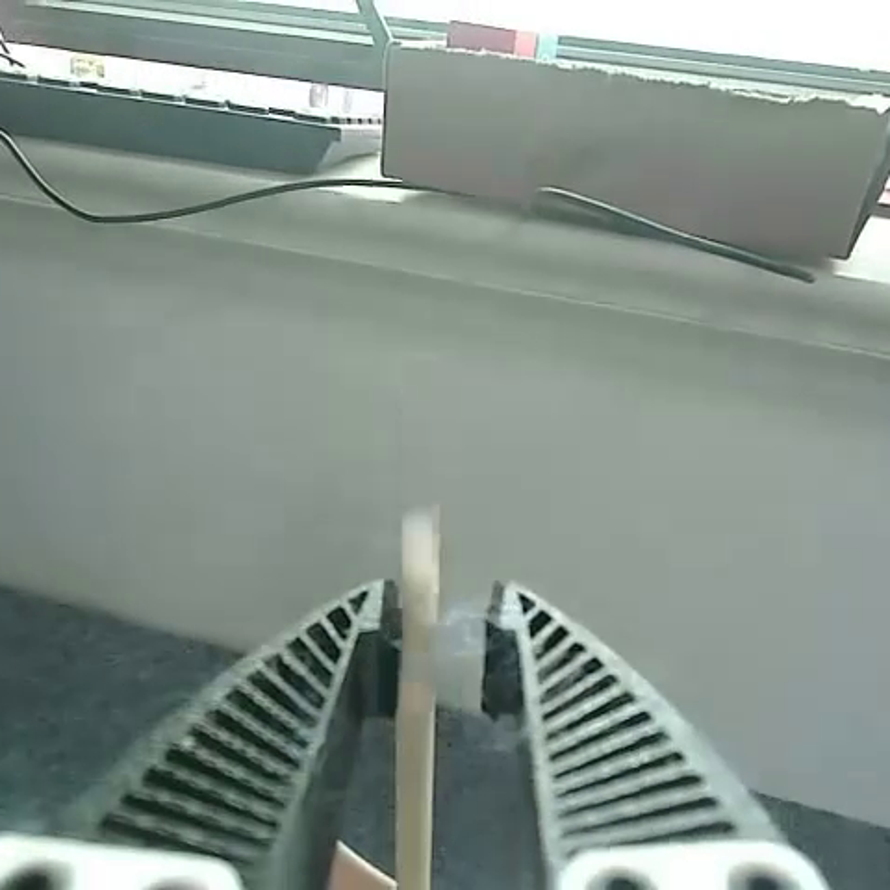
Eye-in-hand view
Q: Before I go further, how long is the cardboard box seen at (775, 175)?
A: Approximately 180 millimetres
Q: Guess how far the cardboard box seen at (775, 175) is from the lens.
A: Approximately 286 millimetres
